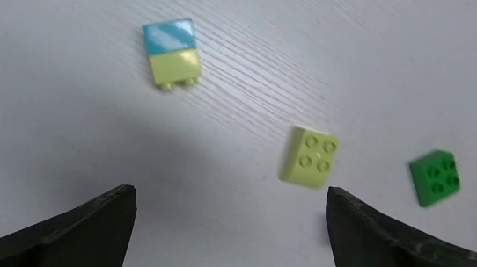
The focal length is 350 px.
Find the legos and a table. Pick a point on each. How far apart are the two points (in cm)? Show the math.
Legos: at (311, 155), depth: about 27.2 cm
Table: at (363, 20), depth: about 28.1 cm
Gap across the image: about 11.9 cm
Depth gap = 28.1 - 27.2 = 0.9 cm
Total distance = sqrt(gap across the image^2 + depth gap^2) = sqrt(11.9^2 + 0.9^2) = 11.9 cm
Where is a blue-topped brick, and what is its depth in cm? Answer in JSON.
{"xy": [172, 54], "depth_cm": 22.5}
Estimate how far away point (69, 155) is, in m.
0.254
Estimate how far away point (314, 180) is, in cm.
28.2
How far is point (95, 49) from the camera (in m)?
0.244
